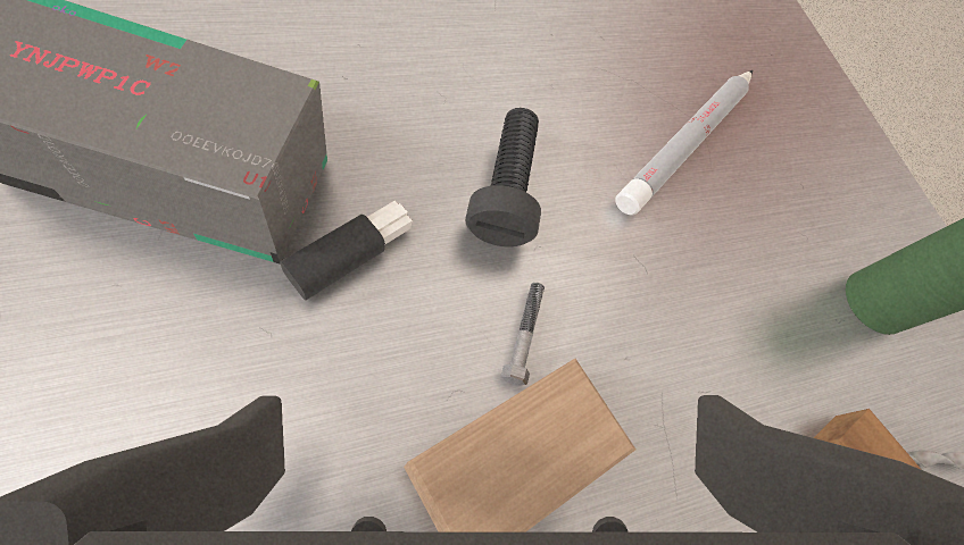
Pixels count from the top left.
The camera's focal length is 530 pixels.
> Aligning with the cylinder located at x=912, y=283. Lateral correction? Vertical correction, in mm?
181 right / 26 up
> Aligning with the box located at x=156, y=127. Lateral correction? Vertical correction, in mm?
105 left / 83 up
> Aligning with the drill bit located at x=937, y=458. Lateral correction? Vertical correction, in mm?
189 right / 47 down
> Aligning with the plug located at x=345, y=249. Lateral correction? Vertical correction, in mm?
55 left / 42 up
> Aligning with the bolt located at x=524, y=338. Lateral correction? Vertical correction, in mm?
14 right / 7 up
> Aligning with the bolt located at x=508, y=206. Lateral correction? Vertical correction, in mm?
8 right / 59 up
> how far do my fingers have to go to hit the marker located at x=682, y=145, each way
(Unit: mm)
95 right / 88 up / 139 forward
